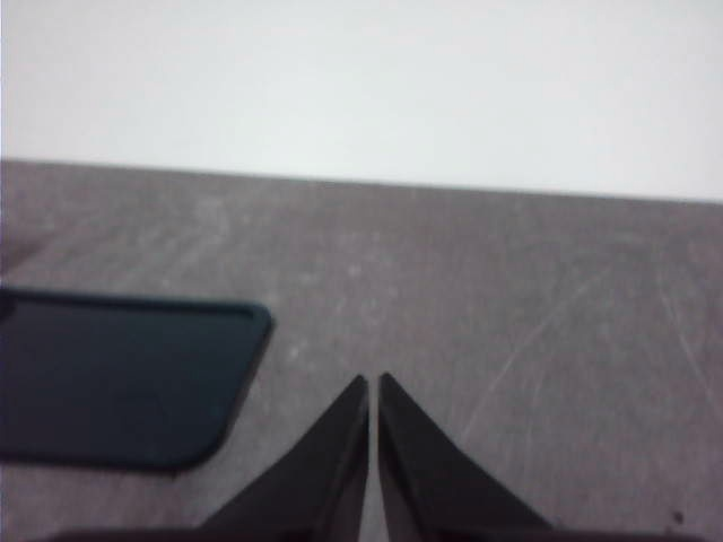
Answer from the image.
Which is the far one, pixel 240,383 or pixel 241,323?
pixel 241,323
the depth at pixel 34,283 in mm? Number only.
435
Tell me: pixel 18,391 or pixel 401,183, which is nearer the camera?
pixel 18,391
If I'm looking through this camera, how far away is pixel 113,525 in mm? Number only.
239
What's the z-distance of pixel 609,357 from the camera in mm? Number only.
374
